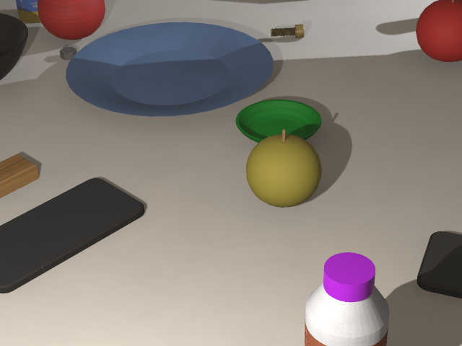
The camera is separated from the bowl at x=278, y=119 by 87 centimetres.
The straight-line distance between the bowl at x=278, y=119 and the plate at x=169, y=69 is 16 centimetres.
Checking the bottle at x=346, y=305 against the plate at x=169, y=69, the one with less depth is the bottle.
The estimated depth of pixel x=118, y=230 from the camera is 73 centimetres.
